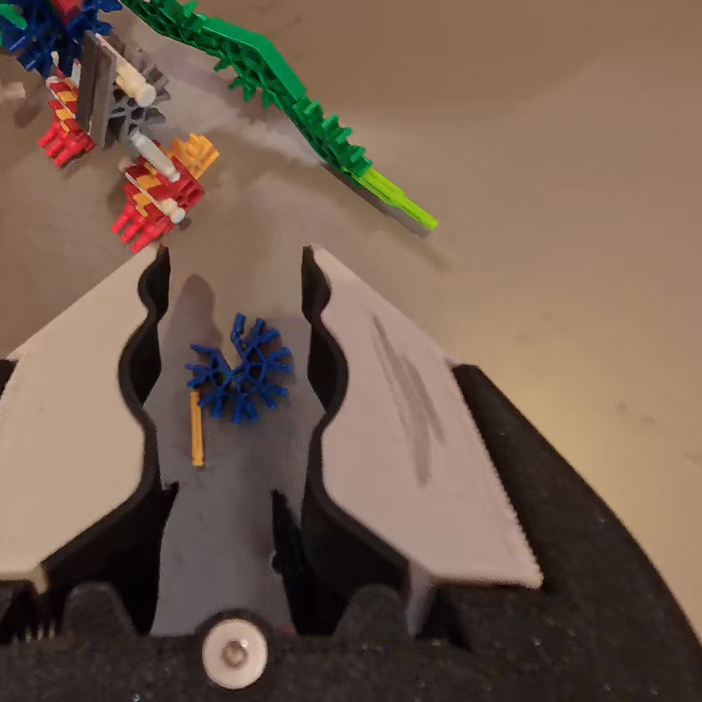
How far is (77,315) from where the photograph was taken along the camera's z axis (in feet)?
0.313

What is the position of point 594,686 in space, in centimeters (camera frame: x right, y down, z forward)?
(2.2, 3.2, 6.2)

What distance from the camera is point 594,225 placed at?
18.5cm

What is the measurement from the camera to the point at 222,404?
18.5 cm

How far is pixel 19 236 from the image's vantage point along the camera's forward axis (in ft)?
0.668

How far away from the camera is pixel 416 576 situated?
0.068 meters

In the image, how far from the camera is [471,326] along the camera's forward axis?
0.185 m

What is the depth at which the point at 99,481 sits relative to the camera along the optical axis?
0.225 ft

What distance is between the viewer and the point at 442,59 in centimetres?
19.4

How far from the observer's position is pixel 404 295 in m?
0.188
